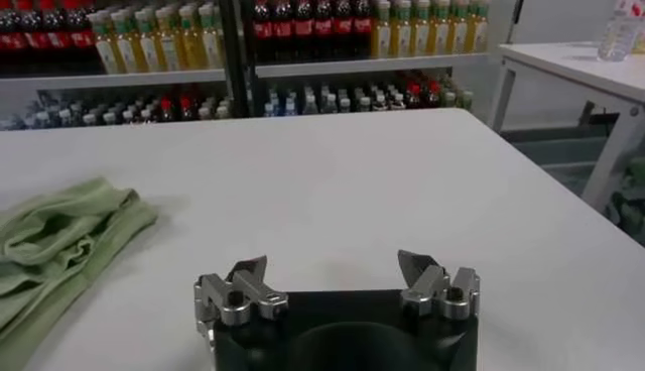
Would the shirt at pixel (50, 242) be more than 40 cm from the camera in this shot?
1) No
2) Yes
1) No
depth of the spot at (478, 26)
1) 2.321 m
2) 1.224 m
2) 1.224 m
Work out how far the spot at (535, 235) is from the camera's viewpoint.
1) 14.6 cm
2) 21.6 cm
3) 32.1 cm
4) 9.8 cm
3) 32.1 cm
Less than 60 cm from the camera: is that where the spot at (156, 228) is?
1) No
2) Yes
2) Yes
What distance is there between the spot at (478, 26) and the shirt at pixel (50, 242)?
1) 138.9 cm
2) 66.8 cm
1) 138.9 cm
